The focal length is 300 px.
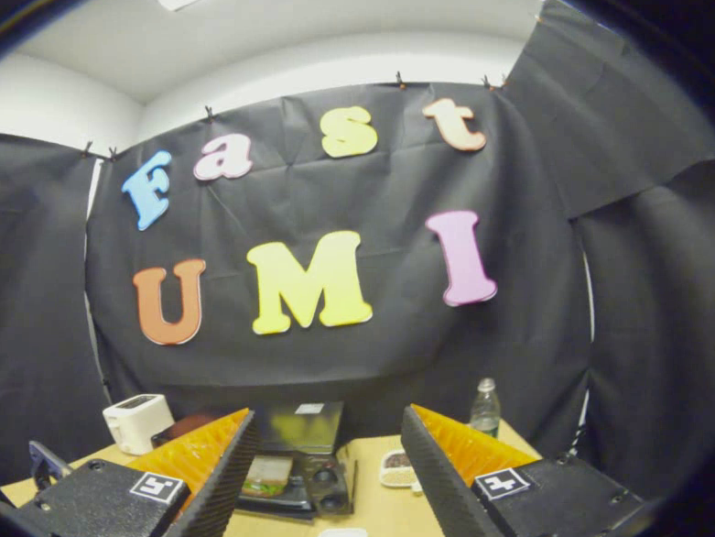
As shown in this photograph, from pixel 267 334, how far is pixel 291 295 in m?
0.154

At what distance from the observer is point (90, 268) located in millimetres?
887

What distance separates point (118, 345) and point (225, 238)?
656mm

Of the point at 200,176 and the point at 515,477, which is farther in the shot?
the point at 200,176

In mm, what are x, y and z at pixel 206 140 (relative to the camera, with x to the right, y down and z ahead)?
(-612, -636, 1024)

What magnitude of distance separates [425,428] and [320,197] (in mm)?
907

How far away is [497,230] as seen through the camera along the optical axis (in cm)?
85.8

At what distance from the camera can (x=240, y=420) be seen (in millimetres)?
126

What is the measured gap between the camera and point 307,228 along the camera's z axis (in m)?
0.915

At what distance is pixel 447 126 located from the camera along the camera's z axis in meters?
0.977

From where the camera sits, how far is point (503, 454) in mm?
84

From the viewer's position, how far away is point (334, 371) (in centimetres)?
79.5

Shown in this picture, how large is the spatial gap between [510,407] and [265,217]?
1.052 meters

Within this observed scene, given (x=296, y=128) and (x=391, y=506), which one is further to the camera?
(x=296, y=128)

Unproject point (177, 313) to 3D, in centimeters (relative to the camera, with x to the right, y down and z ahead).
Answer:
(-60.7, 16.4, 85.7)

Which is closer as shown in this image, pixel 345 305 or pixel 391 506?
pixel 391 506

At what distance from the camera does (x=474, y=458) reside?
86mm

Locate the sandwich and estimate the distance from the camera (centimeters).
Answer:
(267, 488), 35.9 centimeters
